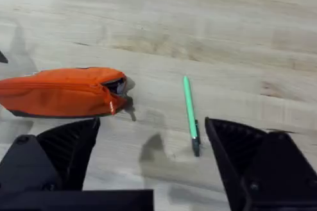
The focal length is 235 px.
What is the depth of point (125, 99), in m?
0.417
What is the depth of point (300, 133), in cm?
40.1
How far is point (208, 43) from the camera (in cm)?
45.0
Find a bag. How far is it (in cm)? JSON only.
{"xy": [58, 91], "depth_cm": 36.7}
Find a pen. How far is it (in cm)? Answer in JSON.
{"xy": [190, 115], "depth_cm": 41.7}
